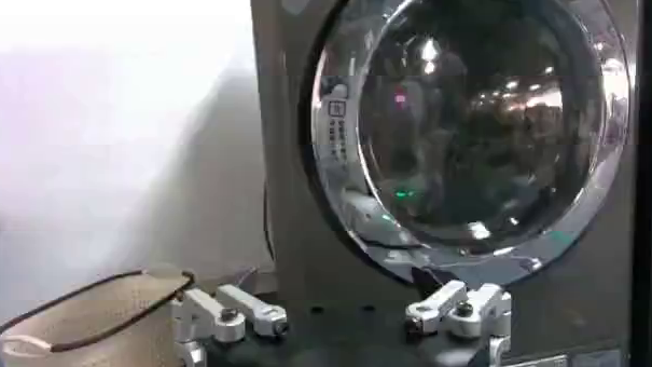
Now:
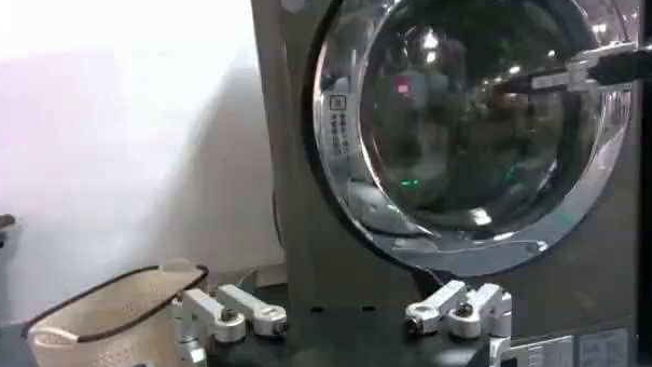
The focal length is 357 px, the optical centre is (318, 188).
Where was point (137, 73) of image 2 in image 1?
[128, 73]
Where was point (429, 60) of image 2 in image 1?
[428, 72]
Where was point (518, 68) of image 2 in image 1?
[516, 83]
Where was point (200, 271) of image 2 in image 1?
[186, 278]
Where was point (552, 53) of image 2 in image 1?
[550, 70]
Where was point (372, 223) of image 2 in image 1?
[366, 234]
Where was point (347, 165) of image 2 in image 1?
[343, 174]
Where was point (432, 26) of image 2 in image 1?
[432, 37]
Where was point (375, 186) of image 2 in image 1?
[372, 195]
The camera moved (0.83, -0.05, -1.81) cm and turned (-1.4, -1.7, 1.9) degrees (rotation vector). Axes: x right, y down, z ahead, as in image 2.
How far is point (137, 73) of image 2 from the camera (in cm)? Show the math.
Same point in image 1: (128, 73)
Lens distortion: small
Without the rotation = (128, 73) rotated by (1.4, 1.7, -1.9) degrees = (136, 71)
Parallax in y = 71 − 73 = -2 px, too small to triangulate
Estimated depth ≈ 134.0 cm
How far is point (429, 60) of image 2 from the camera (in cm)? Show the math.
Same point in image 1: (428, 72)
Lens distortion: small
Without the rotation = (428, 72) rotated by (1.4, 1.7, -1.9) degrees = (437, 57)
Parallax in x = 437 − 429 = 8 px, too small to triangulate
Estimated depth ≈ 58.3 cm
